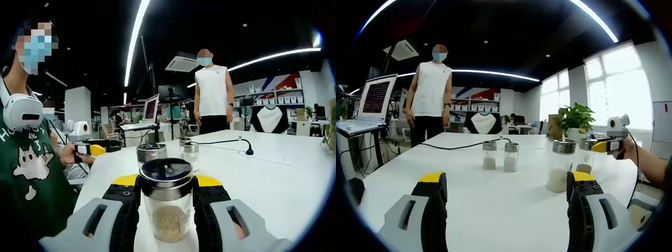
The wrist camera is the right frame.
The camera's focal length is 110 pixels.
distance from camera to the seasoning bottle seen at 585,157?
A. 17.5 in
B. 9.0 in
B
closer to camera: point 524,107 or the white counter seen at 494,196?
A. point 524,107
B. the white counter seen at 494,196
B
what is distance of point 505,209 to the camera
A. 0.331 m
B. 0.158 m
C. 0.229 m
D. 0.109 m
B
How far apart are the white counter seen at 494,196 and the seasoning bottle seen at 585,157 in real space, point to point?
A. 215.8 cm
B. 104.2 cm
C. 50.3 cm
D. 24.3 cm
D
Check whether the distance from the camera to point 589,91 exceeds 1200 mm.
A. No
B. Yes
B
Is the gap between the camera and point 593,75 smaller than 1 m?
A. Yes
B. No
B
